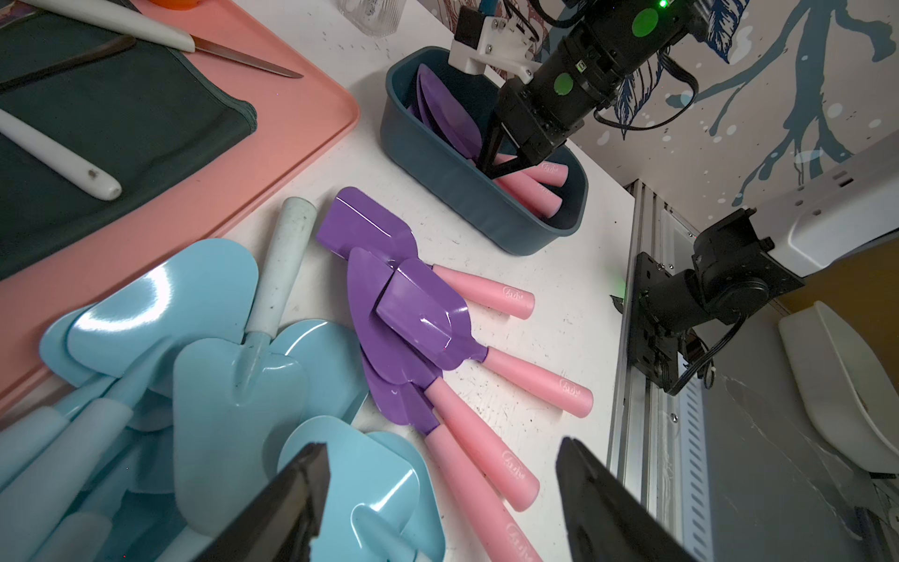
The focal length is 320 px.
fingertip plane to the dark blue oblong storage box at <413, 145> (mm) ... 267
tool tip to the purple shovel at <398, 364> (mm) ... 141
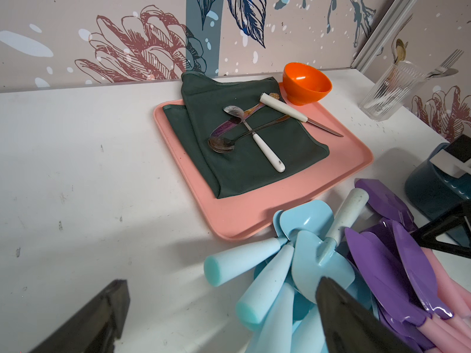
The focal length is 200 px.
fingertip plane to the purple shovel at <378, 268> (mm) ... 112
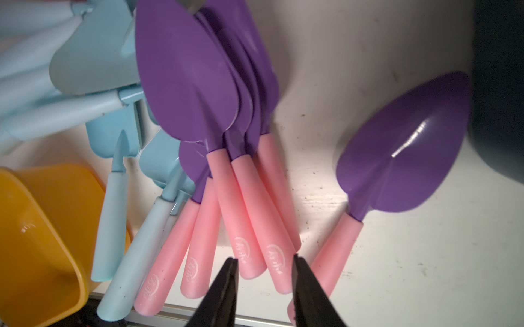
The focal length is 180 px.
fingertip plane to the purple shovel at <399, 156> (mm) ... 64
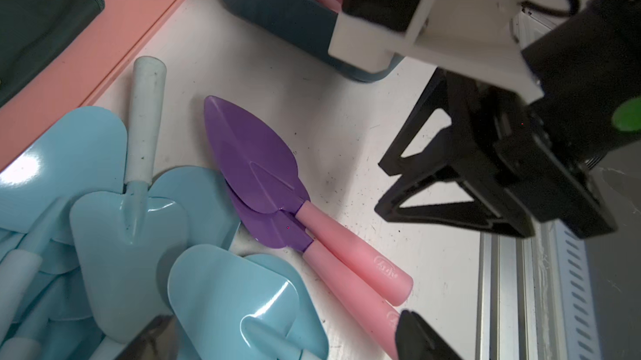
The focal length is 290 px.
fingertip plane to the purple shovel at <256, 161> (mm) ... 150
